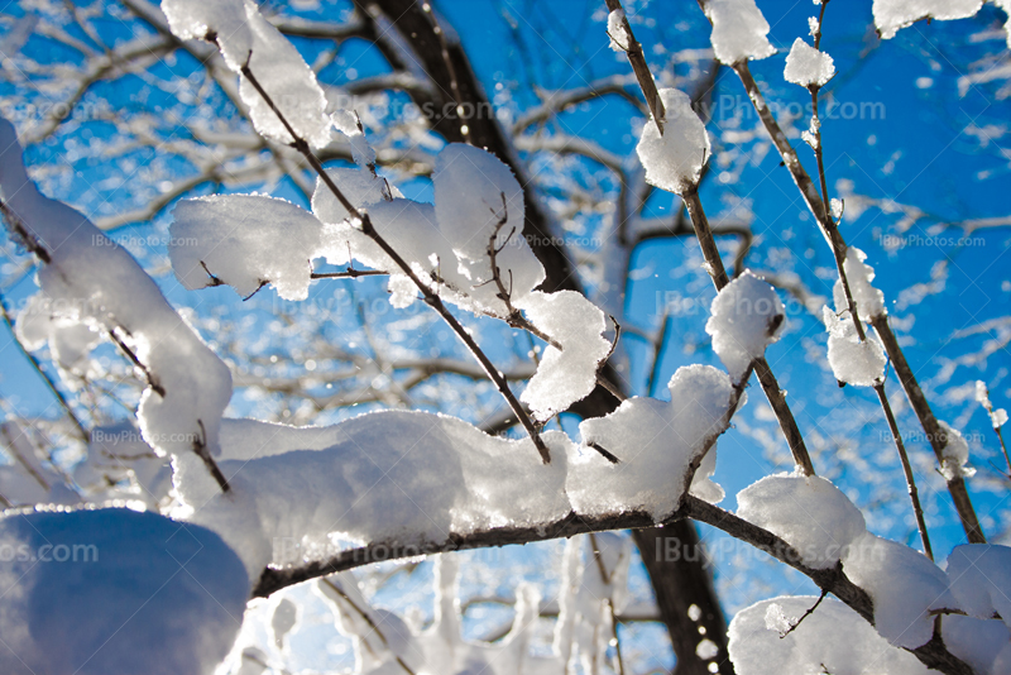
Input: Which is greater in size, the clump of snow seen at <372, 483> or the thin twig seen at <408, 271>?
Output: the thin twig
